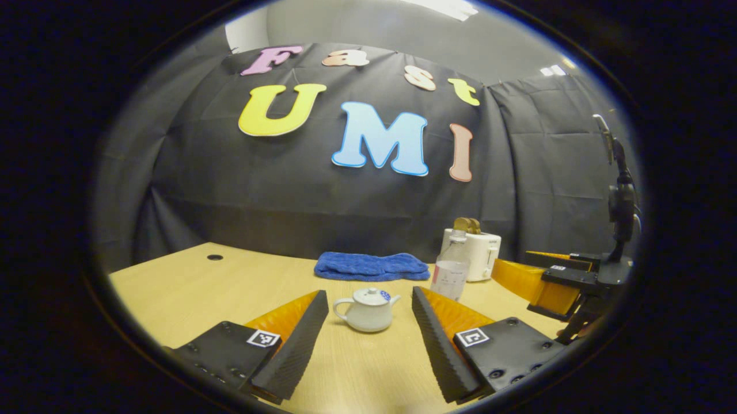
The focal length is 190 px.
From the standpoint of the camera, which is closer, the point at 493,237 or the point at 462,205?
the point at 493,237

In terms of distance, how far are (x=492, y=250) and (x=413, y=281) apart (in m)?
0.275

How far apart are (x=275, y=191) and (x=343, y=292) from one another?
448 millimetres

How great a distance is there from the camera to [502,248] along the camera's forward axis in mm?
720

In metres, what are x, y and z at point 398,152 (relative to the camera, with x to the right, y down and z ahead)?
(0.119, -0.271, 0.685)

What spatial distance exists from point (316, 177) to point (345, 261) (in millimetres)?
343

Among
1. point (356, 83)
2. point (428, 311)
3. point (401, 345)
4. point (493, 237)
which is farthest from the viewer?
point (356, 83)

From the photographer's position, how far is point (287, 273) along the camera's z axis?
1.514 feet

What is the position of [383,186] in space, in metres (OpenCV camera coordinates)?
(0.058, -0.114, 0.674)

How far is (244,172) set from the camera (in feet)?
1.843

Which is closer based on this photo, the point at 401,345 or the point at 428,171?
the point at 401,345

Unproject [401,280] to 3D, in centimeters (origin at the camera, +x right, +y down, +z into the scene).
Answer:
(10.1, 23.3, 51.4)

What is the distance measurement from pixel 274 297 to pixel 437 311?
34.8 centimetres

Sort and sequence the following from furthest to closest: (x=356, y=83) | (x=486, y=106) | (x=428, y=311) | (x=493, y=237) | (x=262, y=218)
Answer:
(x=486, y=106), (x=356, y=83), (x=262, y=218), (x=493, y=237), (x=428, y=311)

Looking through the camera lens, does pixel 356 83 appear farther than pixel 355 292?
Yes

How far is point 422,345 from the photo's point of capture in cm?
20.9

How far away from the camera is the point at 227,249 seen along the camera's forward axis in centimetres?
53.6

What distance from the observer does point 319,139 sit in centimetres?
62.0

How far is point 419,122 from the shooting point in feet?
2.311

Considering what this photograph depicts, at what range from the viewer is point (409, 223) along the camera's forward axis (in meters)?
0.701

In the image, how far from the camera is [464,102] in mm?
775

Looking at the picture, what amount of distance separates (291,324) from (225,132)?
841 millimetres

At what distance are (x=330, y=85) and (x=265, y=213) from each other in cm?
68.4
